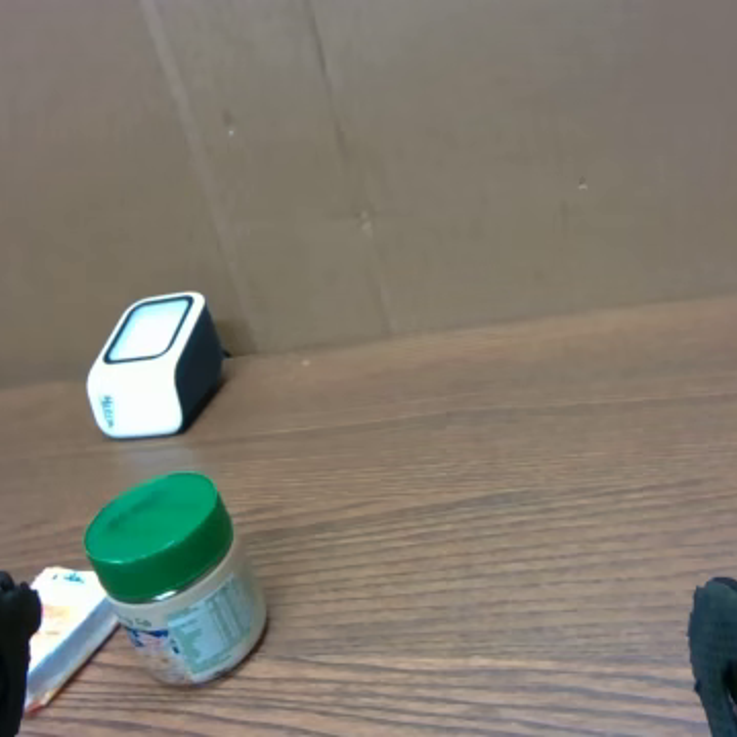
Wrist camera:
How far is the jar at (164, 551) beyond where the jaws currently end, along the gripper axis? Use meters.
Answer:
0.158 meters
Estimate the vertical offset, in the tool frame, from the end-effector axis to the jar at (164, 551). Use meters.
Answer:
0.124 meters down
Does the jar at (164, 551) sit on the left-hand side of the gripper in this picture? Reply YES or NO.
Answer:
YES
